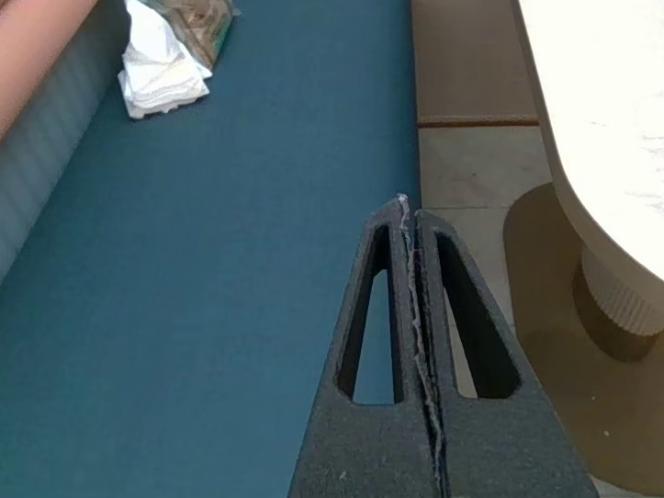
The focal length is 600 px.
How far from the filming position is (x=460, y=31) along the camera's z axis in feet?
4.687

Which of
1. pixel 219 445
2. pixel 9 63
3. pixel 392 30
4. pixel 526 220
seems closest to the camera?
pixel 219 445

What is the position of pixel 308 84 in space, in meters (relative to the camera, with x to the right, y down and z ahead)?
(-0.036, -0.257, 0.938)

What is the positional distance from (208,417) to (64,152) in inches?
19.24

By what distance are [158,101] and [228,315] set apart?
1.368 feet

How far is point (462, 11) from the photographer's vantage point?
54.71 inches

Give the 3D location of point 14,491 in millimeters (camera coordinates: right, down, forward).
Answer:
(-278, 212, 531)

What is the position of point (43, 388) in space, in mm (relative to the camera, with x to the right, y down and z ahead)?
(-285, 138, 601)

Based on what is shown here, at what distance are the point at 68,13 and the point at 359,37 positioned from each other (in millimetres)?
459

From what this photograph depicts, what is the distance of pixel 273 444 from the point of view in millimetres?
539

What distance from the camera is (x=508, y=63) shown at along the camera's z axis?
148.2cm

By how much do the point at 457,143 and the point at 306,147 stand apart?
32.94 inches

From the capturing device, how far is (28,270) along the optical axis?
71.3 cm

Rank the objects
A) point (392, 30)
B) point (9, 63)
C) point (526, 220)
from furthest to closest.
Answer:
point (526, 220) > point (392, 30) > point (9, 63)

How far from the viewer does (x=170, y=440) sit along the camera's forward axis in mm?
550

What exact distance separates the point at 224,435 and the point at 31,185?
44.2cm

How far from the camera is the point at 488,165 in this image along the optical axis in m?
1.499

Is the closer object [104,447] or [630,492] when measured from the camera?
[104,447]

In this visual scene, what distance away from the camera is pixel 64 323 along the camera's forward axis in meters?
0.653

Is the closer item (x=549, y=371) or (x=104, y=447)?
(x=104, y=447)

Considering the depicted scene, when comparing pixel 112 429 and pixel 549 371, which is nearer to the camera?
pixel 112 429

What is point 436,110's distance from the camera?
5.245 feet

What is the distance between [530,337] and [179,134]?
72.5 cm
